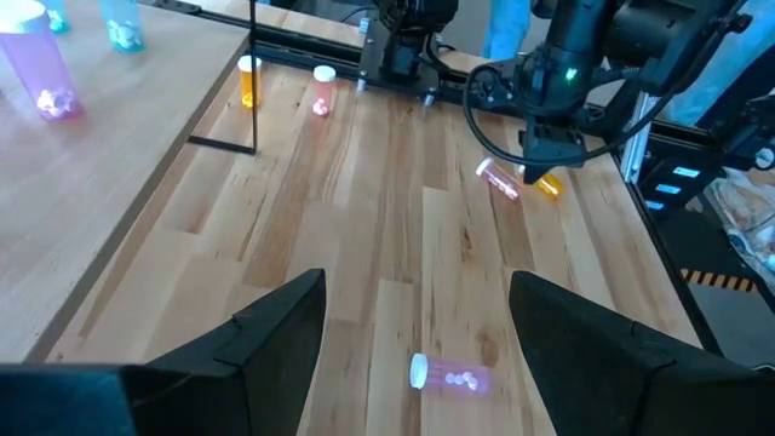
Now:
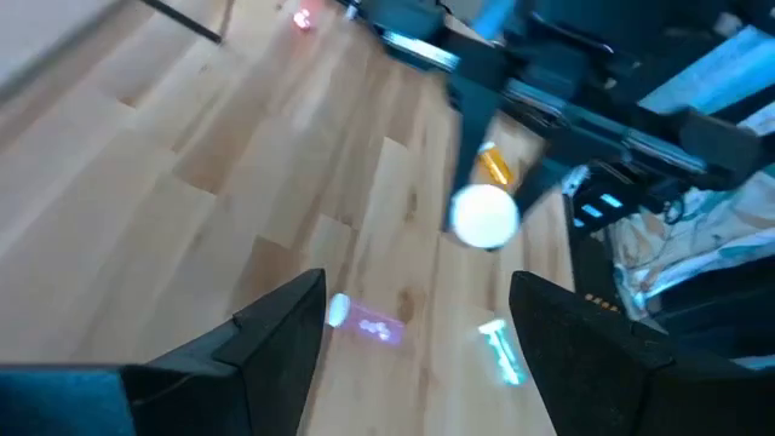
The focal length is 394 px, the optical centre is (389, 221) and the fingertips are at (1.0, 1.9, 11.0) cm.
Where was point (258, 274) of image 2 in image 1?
[336, 355]
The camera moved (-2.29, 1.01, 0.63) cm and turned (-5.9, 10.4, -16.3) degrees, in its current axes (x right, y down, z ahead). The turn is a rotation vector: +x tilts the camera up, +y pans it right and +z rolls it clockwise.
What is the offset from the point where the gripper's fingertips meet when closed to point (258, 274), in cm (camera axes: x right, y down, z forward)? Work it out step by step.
In image 1: (336, 355)
Lens distortion: small
Corrected for the turn = (336, 355) rotated by (5.9, -10.4, 16.3) degrees = (233, 286)
Parallax in x = 233 - 258 = -25 px
Pixels from centre = 233 - 389 = -156 px
Depth = (focal length × move right - pixels from centre × move ahead) / parallax = (394 × (-2.29) - (-156) × 0.63) / (-25) = (-902.26 - (-98.28)) / (-25) = -803.98 / (-25) = 32.2 cm
Right of the camera = (x - centre x) × depth / focal length = (258 - 389) × 32.2 / 394 = -10.7 cm
Down from the camera = (y - centre y) × depth / focal length = (274 - 221) × 32.2 / 394 = 4.3 cm
From the fingertips = (right, down, depth) - fingertips = (-10.7, 4.3, 32.2) - (1.0, 1.9, 11.0) = (-11.7, 2.4, 21.2) cm
Between the fingers? no
